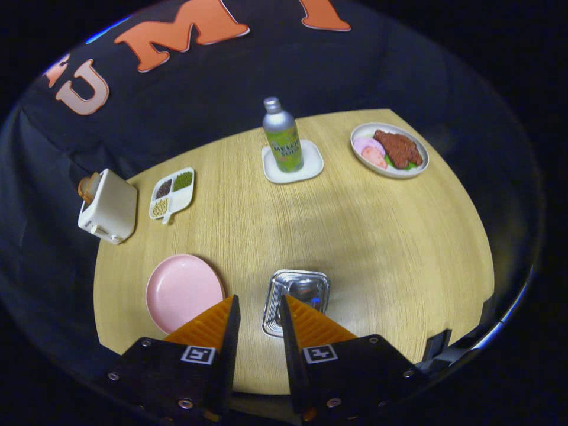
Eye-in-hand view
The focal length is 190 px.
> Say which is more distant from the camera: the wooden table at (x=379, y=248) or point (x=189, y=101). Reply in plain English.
Looks like point (x=189, y=101).
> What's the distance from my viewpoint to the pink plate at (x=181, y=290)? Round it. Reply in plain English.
33 centimeters or so.
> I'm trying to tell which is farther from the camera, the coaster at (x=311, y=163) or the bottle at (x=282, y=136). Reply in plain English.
The coaster is further away.
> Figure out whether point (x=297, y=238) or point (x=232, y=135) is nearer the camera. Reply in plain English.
Point (x=297, y=238) sits closer.
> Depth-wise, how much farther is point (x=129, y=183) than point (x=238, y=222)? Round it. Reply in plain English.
Roughly 23 centimeters farther from the camera.
